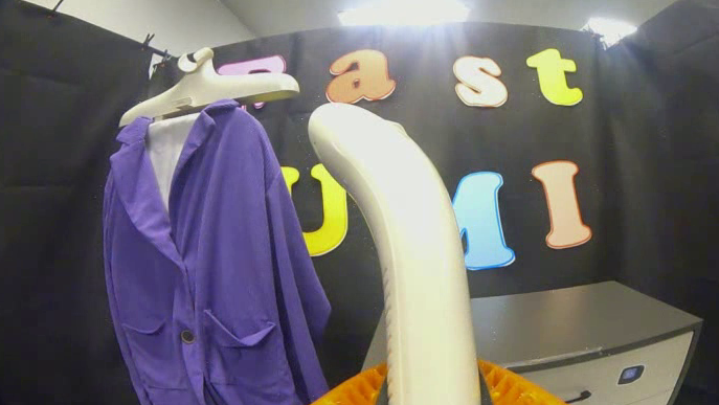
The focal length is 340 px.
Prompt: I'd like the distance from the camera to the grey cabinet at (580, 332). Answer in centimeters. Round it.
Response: It's about 38 cm away.

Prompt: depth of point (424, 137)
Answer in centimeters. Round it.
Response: Close to 102 cm.

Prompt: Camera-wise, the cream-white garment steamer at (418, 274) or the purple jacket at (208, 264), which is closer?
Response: The cream-white garment steamer is closer.

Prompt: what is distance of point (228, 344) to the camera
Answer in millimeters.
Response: Looks like 426 mm.

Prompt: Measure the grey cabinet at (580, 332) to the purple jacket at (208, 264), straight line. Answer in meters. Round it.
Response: approx 0.54 m

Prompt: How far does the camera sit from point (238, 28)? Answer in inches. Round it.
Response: About 118 in.

